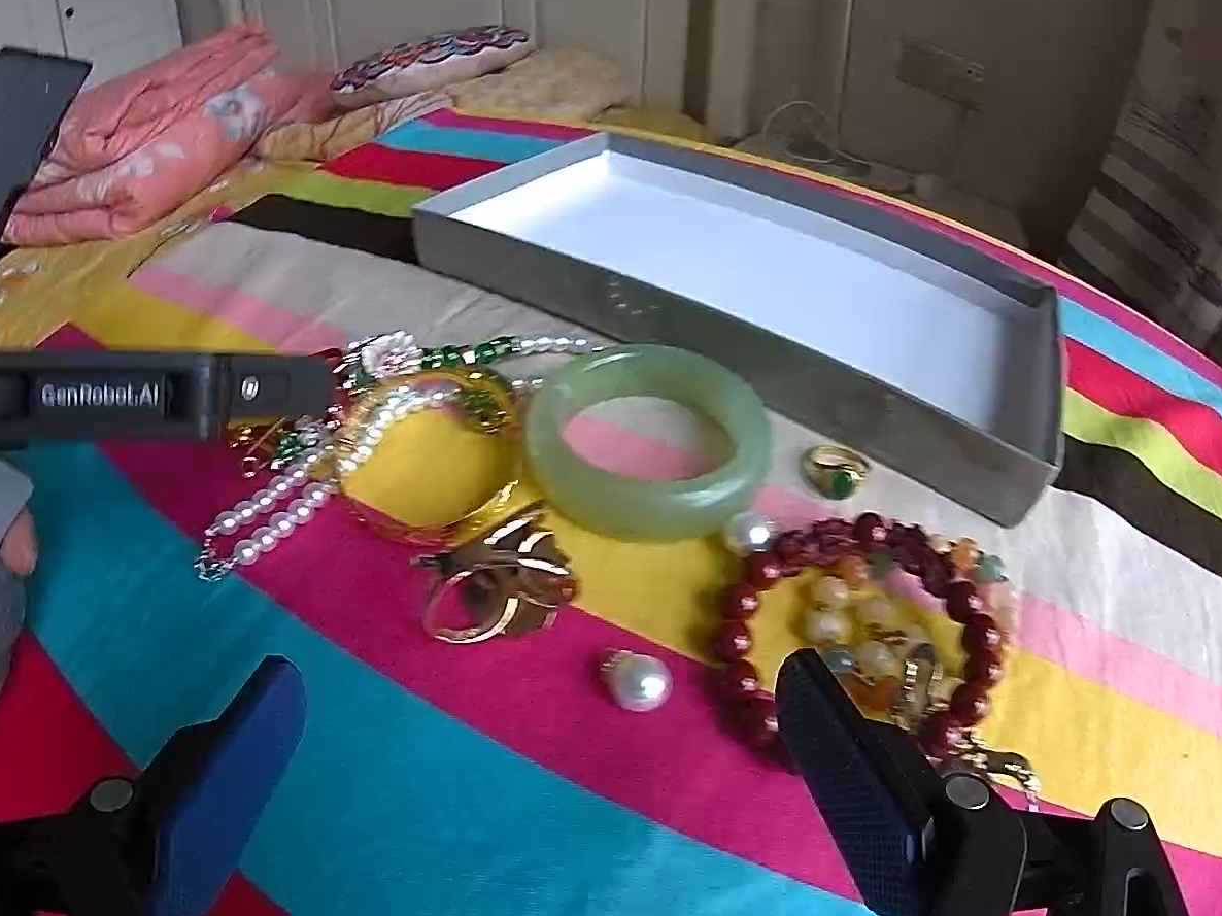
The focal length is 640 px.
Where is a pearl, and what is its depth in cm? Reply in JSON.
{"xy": [639, 679], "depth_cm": 14.5}
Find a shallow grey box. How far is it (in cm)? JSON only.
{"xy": [874, 326], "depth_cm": 26.2}
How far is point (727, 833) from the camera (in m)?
0.128
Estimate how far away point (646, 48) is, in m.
0.980
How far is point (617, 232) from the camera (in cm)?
32.2
